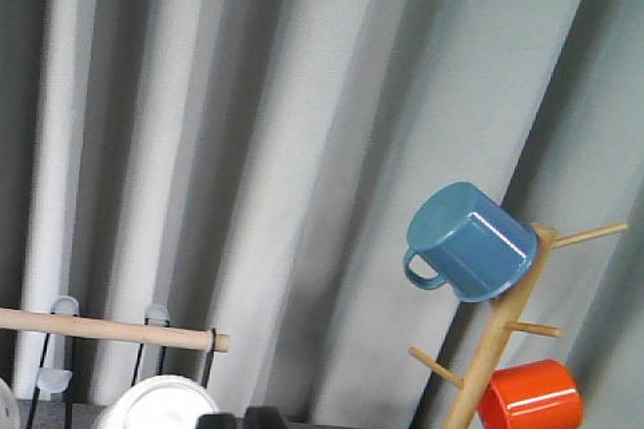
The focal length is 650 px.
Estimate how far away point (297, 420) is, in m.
0.740
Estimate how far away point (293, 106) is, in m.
0.529
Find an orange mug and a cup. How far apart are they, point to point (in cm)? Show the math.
Orange mug: pixel (531, 402), depth ≈ 55.7 cm
Cup: pixel (474, 245), depth ≈ 47.6 cm
Difference across the image ≈ 14.8 cm
Depth difference = 55.7 - 47.6 = 8.1 cm
Straight-line distance = √(difference across the image² + depth difference²) = √(14.8² + 8.1²) = 16.9 cm
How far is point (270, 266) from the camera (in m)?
0.595
